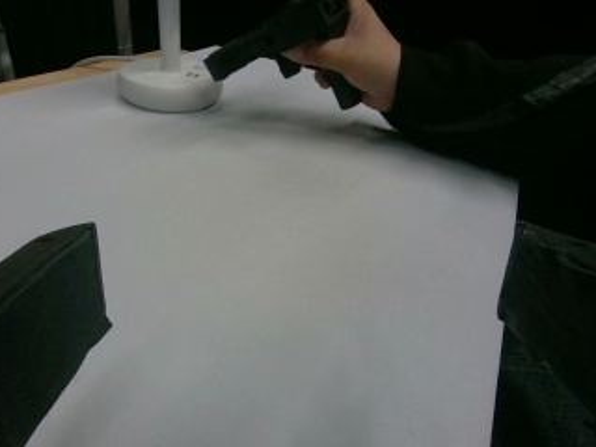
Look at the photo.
### From this vantage point, how far off is the spot at pixel x=47, y=187?
(A) 28.3 centimetres
(B) 61.7 centimetres
(C) 134.4 centimetres
(D) 293.1 centimetres
(A) 28.3 centimetres

### For my depth test, please say which of the spot at pixel x=364, y=209 and the spot at pixel x=123, y=315 is the farther object.
(A) the spot at pixel x=364, y=209
(B) the spot at pixel x=123, y=315
(A) the spot at pixel x=364, y=209

### how about the spot at pixel x=349, y=354, is it farther than 10 centimetres from the camera
(A) Yes
(B) No
(A) Yes

### Please compute the straight-line distance between the spot at pixel x=47, y=187 and the spot at pixel x=123, y=315.
(A) 14.6 centimetres
(B) 29.5 centimetres
(A) 14.6 centimetres

### Quick one: depth of the spot at pixel x=377, y=358?
(A) 12.9 centimetres
(B) 20.5 centimetres
(B) 20.5 centimetres

### Which of the spot at pixel x=371, y=319 and the spot at pixel x=172, y=341 is the camera farther from?
(A) the spot at pixel x=371, y=319
(B) the spot at pixel x=172, y=341
(A) the spot at pixel x=371, y=319

### Say how far the spot at pixel x=172, y=341 is from the spot at pixel x=364, y=209.
(A) 30.5 centimetres
(B) 18.4 centimetres
(C) 50.6 centimetres
(B) 18.4 centimetres

